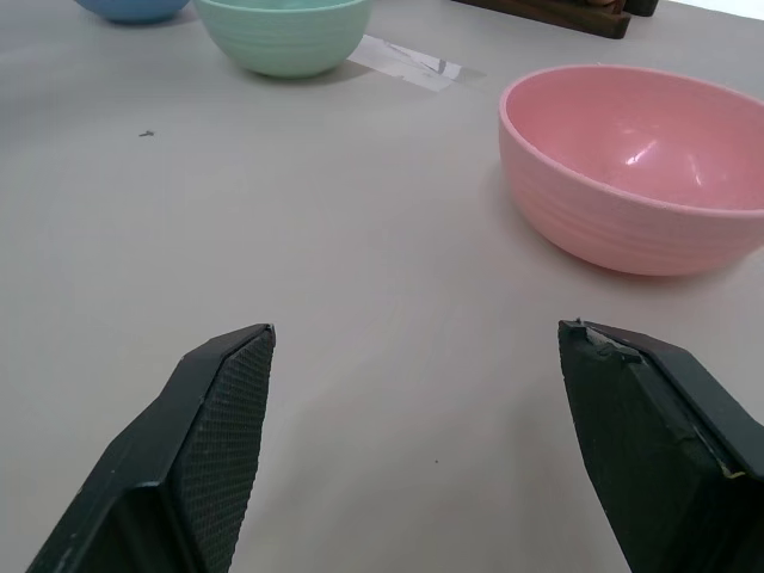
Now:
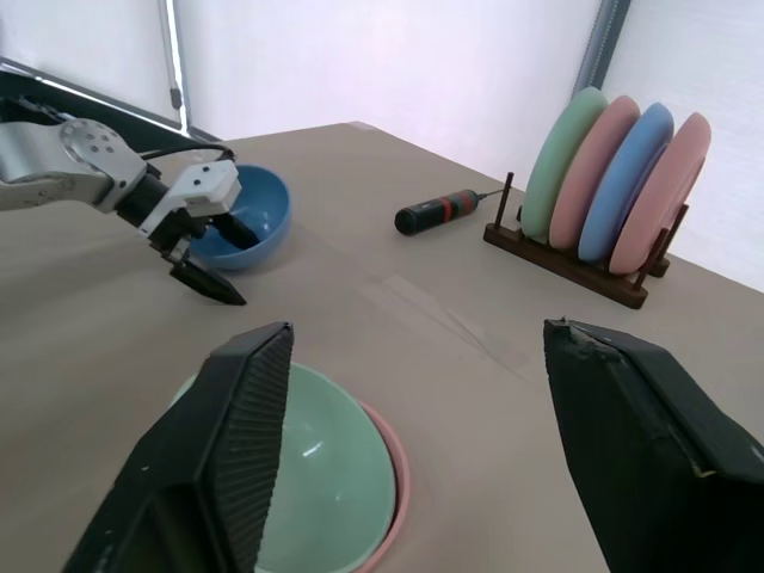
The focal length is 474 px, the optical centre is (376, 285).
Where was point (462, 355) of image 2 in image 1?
[400, 74]
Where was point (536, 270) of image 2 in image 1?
[499, 16]
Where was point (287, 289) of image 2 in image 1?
[191, 35]
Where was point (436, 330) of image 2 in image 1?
[371, 58]
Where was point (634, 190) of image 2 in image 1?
out of view
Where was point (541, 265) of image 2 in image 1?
[505, 11]
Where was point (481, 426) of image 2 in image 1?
[416, 123]
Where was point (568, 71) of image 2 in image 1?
out of view
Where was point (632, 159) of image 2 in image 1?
out of view
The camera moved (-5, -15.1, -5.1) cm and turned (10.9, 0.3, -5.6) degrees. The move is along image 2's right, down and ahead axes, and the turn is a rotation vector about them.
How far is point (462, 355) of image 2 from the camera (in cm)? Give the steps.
In image 1: (400, 74)
Lens distortion: small
Corrected for the turn = (400, 74) rotated by (-10.9, -0.3, 5.6) degrees = (411, 178)
Disparity in y = 178 - 355 = -177 px
Pixels from centre = 178 - 285 = -107 px
Depth = (focal length * move down - pixels from centre * move ahead) / disparity = (474 * (-15.1) - (-107) * (-5.1)) / (-177) = (-7157.4 - 545.7) / (-177) = -7703.1 / (-177) = 43.5 cm
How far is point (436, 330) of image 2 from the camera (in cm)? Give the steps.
In image 1: (371, 58)
Lens distortion: small
Corrected for the turn = (371, 58) rotated by (-10.9, -0.3, 5.6) degrees = (385, 161)
Disparity in y = 161 - 330 = -169 px
Pixels from centre = 161 - 285 = -124 px
Depth = (focal length * move down - pixels from centre * move ahead) / disparity = (474 * (-15.1) - (-124) * (-5.1)) / (-169) = (-7157.4 - 632.4) / (-169) = -7789.8 / (-169) = 46.1 cm
